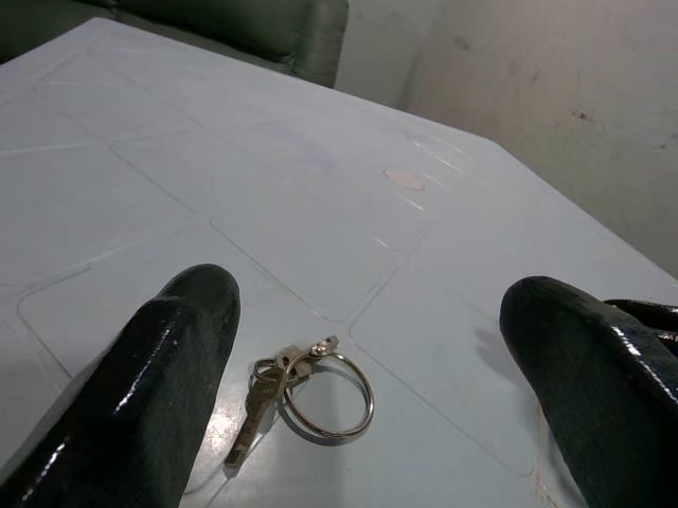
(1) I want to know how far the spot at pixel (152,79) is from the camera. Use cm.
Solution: 47.4 cm
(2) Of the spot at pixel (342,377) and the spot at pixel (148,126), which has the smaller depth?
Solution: the spot at pixel (342,377)
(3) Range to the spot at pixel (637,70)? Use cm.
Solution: 90.6 cm
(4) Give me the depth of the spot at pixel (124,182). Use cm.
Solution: 26.6 cm
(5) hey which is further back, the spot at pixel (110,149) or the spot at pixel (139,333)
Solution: the spot at pixel (110,149)
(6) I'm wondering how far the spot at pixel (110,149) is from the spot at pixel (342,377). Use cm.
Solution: 23.3 cm
